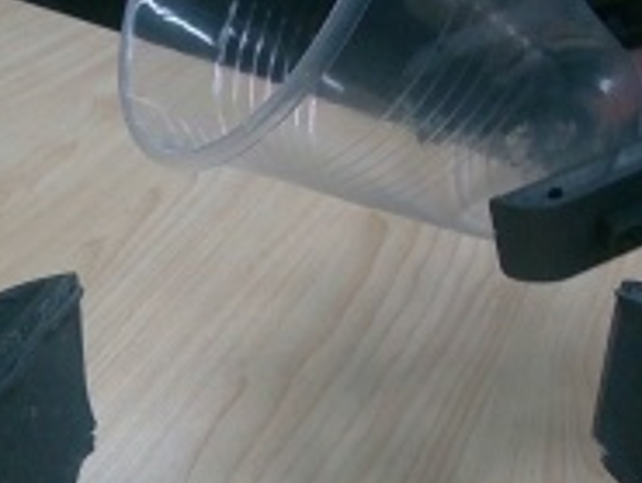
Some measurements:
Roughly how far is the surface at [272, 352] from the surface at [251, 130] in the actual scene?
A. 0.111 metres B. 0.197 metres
B

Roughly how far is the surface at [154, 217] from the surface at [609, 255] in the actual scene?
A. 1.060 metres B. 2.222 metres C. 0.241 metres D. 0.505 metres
C

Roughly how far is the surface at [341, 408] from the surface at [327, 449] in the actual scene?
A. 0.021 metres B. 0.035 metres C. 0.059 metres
A

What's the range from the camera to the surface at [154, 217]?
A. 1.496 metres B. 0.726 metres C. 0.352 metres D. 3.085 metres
C

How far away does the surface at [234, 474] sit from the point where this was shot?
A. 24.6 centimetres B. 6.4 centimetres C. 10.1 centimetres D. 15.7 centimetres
A

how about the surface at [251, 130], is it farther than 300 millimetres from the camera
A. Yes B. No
B

